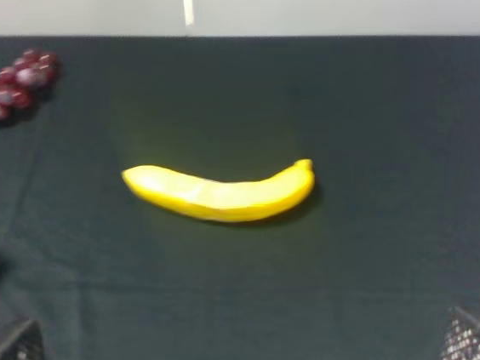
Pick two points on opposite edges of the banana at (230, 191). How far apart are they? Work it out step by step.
Physical size ≈ 17.5 cm
Opposite edges: (136, 195), (311, 189)
Size in the image = √((311 - 136)² + (195 - 189)²) = 175 px
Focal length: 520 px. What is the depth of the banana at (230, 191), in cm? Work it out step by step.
Distance from the camera = focal length × physical size / size in the image = 520 × 17.5 / 175 = 52.0 cm
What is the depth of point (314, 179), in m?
0.541
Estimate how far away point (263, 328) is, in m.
0.449
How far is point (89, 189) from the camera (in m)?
0.532
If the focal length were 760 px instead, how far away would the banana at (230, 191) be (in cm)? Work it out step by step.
Distance from the camera = focal length × physical size / size in the image = 760 × 17.5 / 175 = 76.0 cm
